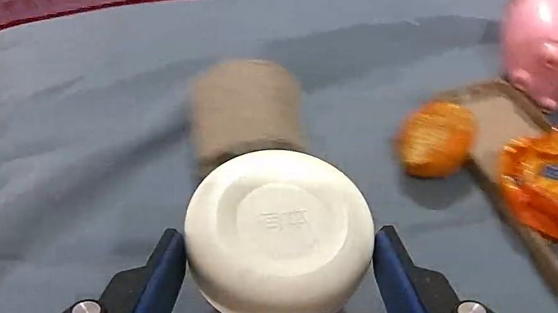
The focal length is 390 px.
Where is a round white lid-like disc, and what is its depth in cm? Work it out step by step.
Location: (277, 228)
Edge pixels: (187, 256), (373, 222)
Apparent size = √((373 - 187)² + (256 - 222)²) = 189 px
Real size ≈ 5.7 cm
Depth = focal length × real size / apparent size = 390 × 5.7 / 189 = 11.8 cm
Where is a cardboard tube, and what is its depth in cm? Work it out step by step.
Location: (246, 114)
Edge pixels: (190, 124), (301, 100)
Apparent size = √((301 - 190)² + (124 - 100)²) = 114 px
Real size ≈ 5.5 cm
Depth = focal length × real size / apparent size = 390 × 5.5 / 114 = 18.8 cm
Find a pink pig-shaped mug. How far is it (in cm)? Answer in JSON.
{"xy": [549, 48], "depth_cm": 19.5}
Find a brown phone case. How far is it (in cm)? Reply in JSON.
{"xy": [505, 111], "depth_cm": 22.1}
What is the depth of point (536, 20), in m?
0.206
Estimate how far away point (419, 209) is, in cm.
17.5
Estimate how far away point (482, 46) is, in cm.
27.0
